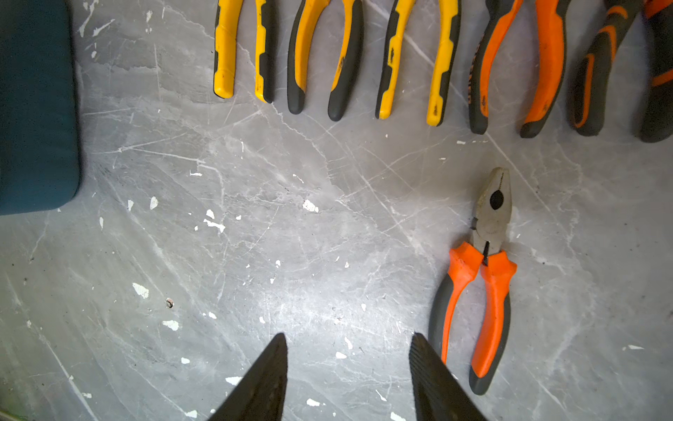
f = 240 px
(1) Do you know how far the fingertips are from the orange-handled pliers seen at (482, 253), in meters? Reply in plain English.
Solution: Distance from the claw tips to the orange-handled pliers seen at (482, 253) is estimated at 0.130 meters.
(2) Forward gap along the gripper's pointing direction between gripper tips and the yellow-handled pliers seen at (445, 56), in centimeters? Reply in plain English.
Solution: In the gripper's forward direction, the gap from the tips to the yellow-handled pliers seen at (445, 56) measures 13.4 centimeters.
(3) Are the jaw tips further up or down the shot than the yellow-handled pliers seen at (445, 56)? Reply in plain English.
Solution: The jaw tips are further down in the shot.
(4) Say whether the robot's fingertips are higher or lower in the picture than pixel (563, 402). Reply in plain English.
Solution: In the picture, the robot's fingertips appear higher than pixel (563, 402).
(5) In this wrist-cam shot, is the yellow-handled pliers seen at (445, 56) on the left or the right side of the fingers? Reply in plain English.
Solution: To grasp the yellow-handled pliers seen at (445, 56), the jaws have to slide right.
